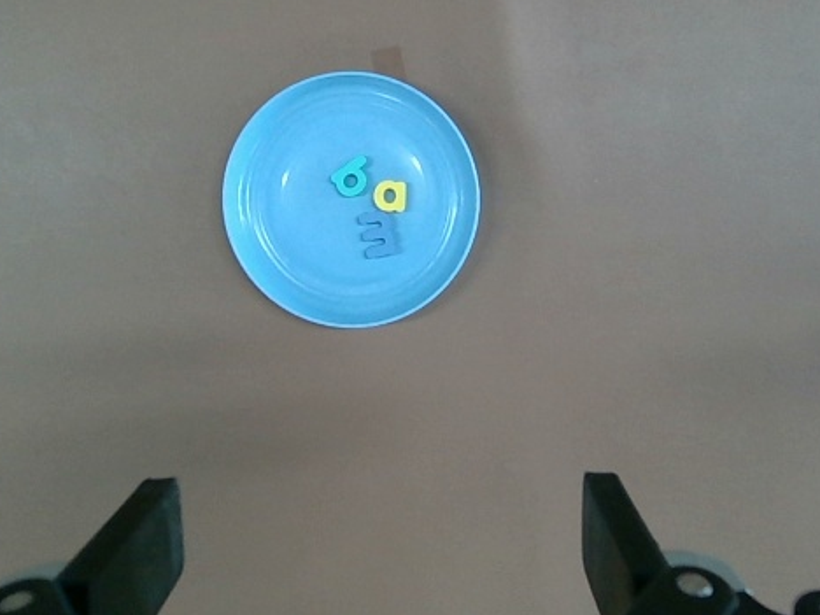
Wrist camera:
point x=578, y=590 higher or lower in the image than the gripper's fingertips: lower
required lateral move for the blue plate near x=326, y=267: left
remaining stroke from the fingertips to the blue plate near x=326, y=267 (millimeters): 381
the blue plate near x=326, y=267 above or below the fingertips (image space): above
